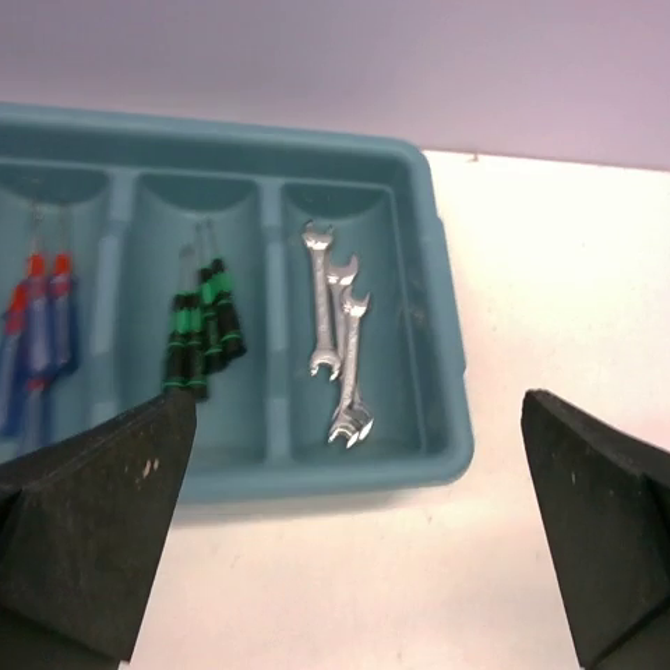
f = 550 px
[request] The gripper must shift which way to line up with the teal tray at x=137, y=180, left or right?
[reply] Going by the photo, left.
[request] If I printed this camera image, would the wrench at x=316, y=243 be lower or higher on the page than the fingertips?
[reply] The wrench at x=316, y=243 is higher in the camera image.
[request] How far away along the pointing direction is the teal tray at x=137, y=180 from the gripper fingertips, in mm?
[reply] It's 313 mm.
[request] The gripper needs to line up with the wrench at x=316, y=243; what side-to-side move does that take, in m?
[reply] Estimate: 0.053 m to the left.
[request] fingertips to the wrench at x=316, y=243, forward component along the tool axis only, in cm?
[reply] Estimated 32.5 cm.
